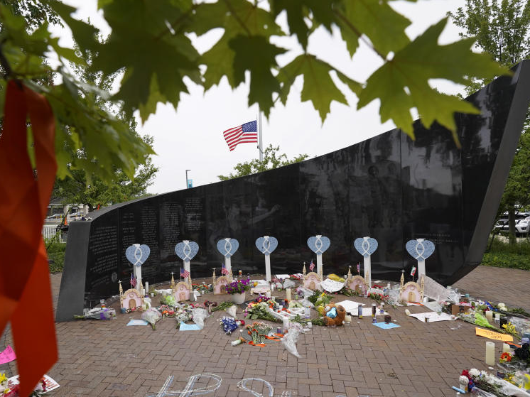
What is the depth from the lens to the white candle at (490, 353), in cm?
467.2
